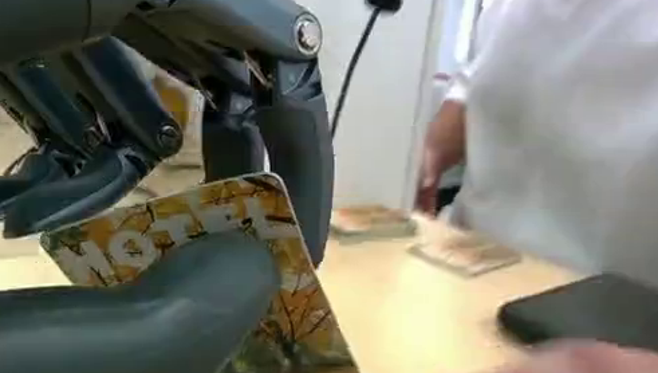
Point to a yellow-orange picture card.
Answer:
(307,318)

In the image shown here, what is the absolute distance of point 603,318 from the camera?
37.1cm

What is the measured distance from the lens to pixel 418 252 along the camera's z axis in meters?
0.486

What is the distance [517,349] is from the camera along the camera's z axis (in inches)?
13.47

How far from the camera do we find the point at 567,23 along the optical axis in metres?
0.591

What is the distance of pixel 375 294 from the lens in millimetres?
392

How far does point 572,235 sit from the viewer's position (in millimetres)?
616

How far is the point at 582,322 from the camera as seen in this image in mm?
359

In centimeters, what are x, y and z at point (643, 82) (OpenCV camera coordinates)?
(27.6, -9.3, 54.1)

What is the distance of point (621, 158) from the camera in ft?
1.831
